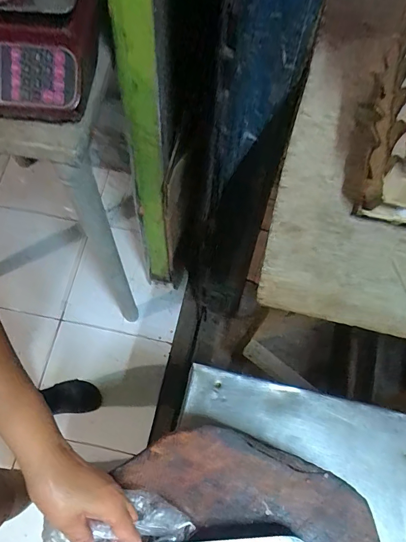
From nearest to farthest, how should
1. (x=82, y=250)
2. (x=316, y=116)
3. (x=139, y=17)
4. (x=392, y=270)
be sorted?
(x=392, y=270), (x=316, y=116), (x=139, y=17), (x=82, y=250)

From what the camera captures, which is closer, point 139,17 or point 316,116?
point 316,116

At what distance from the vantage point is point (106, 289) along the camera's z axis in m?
1.35

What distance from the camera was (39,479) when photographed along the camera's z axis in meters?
0.28

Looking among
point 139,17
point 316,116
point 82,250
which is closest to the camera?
point 316,116

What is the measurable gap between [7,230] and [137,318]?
57.8cm

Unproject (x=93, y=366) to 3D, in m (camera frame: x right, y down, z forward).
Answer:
(-0.370, 0.335, 1.222)

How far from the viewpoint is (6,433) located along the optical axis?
0.30 metres

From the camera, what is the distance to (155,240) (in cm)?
122.3

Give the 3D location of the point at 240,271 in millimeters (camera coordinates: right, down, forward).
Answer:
(108, 36, 1233)

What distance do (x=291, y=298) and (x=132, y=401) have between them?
0.84m

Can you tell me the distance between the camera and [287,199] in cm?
56.3

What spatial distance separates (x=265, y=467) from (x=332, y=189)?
1.224ft

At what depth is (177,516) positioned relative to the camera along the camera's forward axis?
1.184 feet

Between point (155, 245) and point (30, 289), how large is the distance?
476 millimetres

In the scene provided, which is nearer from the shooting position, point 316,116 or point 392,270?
point 392,270

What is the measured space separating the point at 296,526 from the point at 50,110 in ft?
2.39

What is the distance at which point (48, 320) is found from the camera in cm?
129.4

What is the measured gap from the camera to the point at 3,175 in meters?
1.60

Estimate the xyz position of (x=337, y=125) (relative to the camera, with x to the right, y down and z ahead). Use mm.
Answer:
(182, -173, 638)

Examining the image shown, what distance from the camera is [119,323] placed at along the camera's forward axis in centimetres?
130.1

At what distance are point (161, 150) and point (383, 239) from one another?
56.9cm
